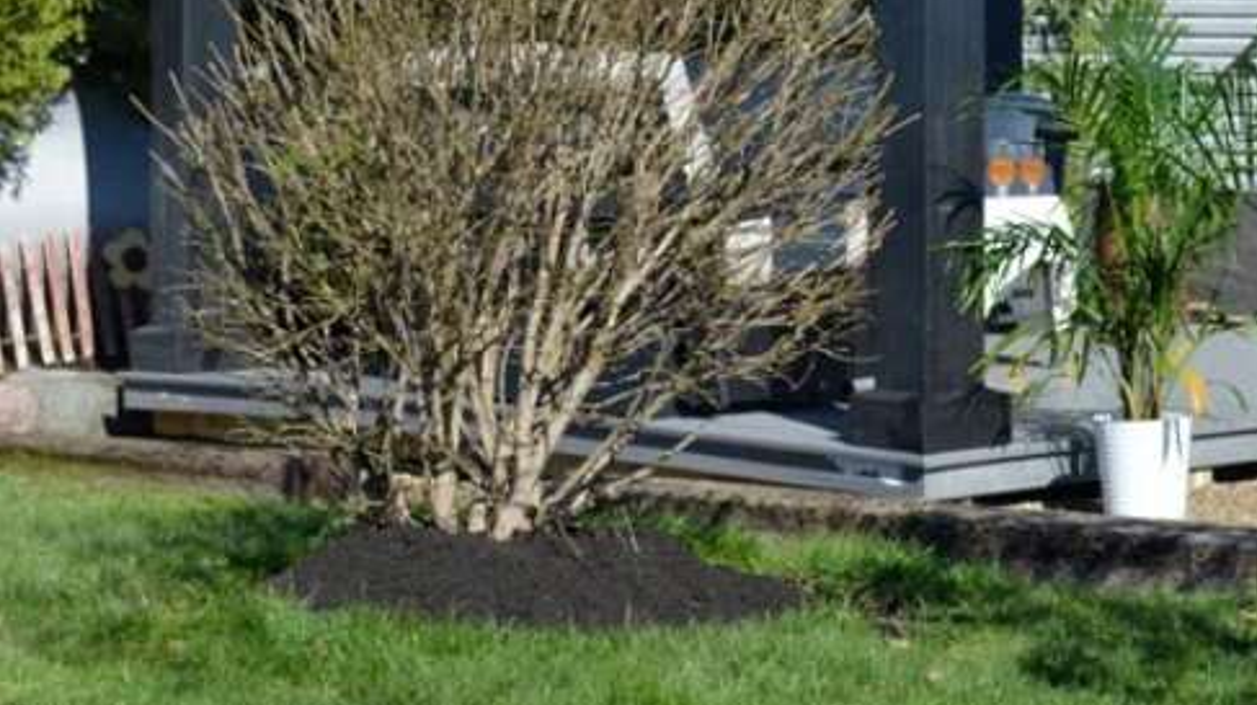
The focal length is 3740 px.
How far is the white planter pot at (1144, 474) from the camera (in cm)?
1093.8
